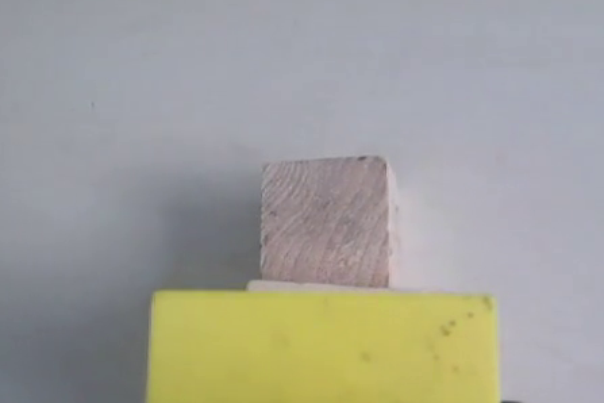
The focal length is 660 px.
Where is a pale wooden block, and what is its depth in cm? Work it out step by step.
Location: (330, 211)
Opposite edges: (262, 222), (395, 222)
Apparent size = 395 - 262 = 133 px
True size: about 5.2 cm
Distance = focal length * true size / apparent size = 660 * 5.2 / 133 = 25.8 cm
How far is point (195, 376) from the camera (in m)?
0.114
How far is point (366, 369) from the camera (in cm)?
11.3
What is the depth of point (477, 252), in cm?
28.7
